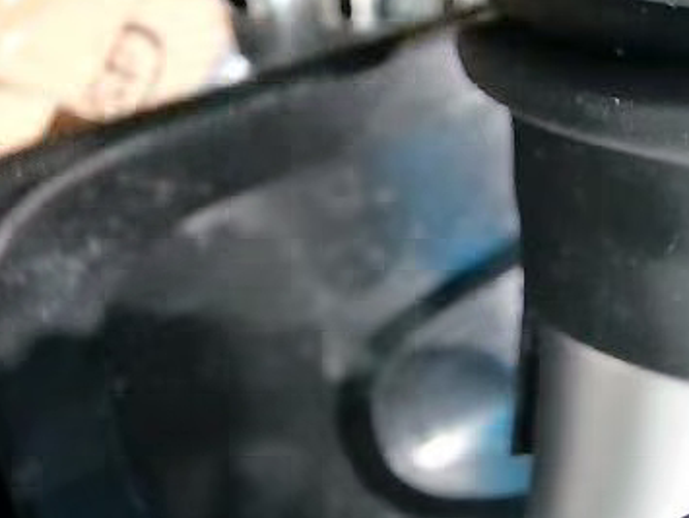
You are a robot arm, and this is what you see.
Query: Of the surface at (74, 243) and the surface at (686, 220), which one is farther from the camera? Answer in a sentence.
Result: The surface at (74, 243) is more distant.
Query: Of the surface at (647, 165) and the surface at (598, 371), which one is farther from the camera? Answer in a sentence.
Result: The surface at (598, 371) is more distant.
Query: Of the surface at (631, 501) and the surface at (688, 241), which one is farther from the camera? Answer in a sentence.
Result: The surface at (631, 501) is more distant.
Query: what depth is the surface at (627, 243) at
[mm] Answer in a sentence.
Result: The surface at (627, 243) sits about 71 mm away.
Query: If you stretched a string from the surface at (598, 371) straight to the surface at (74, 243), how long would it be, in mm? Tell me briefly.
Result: 97 mm
